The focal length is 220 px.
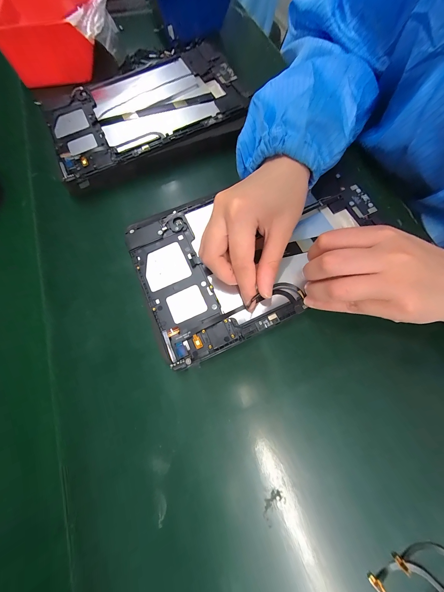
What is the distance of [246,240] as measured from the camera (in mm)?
169

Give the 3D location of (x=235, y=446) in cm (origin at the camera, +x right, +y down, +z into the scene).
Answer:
(2.5, 27.9, 41.4)

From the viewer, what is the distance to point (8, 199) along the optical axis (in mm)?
271

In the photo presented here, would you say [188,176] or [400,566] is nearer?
[400,566]

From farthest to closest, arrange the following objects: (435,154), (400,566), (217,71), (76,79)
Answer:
(76,79) > (217,71) > (435,154) > (400,566)

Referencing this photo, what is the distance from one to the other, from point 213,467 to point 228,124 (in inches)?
20.08

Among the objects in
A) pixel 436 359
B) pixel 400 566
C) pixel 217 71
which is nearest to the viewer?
pixel 400 566

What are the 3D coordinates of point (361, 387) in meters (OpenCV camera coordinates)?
(0.153, 0.101, 0.245)

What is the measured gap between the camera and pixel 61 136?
0.271m

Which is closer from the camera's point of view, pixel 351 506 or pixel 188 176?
pixel 351 506

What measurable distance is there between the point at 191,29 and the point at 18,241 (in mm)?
407

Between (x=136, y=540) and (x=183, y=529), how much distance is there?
0.203 feet

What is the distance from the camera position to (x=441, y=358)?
0.781 feet

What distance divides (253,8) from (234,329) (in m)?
0.951

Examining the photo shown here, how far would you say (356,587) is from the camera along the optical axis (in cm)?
15.1

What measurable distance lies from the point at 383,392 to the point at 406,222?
7.15 inches

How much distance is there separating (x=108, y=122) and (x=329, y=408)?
42.1 centimetres

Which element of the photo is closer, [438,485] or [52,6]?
[438,485]

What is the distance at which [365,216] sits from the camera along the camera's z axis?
224 millimetres

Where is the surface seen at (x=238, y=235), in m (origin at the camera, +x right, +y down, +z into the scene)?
(0.012, -0.045, 0.168)

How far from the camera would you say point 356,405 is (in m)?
0.232

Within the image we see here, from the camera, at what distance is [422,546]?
0.505 ft

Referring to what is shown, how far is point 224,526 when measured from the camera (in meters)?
0.307
